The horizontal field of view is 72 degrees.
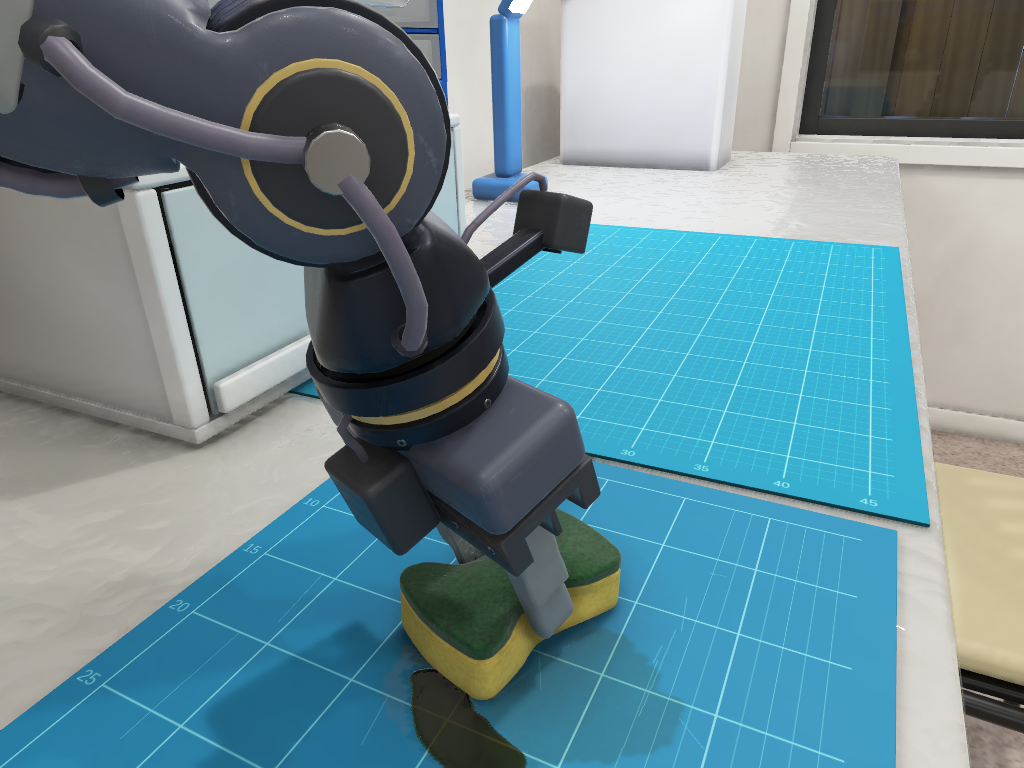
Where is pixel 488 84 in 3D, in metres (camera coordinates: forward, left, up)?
(1.609, 0.054, 0.684)

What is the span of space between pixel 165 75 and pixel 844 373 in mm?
565

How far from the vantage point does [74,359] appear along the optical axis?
1.762ft

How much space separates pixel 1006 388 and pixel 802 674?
6.452 feet

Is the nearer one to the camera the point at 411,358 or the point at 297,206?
the point at 297,206

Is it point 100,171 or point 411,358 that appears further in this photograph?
point 411,358

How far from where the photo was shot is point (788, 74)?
1.79 metres

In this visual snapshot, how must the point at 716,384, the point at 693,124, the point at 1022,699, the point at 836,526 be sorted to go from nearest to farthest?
the point at 836,526, the point at 716,384, the point at 1022,699, the point at 693,124

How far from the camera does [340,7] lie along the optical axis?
166 millimetres

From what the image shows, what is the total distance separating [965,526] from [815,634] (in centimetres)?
66.3

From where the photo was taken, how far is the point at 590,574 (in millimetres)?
329

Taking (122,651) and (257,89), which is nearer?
(257,89)

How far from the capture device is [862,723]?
288 mm

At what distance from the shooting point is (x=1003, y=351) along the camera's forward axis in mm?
1843

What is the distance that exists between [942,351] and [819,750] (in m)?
1.95

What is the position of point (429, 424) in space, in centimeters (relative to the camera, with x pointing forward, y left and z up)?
(23.3, 2.7, -1.3)

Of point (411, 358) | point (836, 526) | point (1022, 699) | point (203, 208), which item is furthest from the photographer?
point (1022, 699)

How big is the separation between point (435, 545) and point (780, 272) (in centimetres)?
62.9

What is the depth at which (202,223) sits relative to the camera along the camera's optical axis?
18.85 inches

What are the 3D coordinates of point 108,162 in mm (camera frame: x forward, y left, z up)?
(168, 96, 53)

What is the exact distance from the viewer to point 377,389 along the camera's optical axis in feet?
0.72

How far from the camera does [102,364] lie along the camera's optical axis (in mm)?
524

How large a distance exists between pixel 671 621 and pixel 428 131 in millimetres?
261
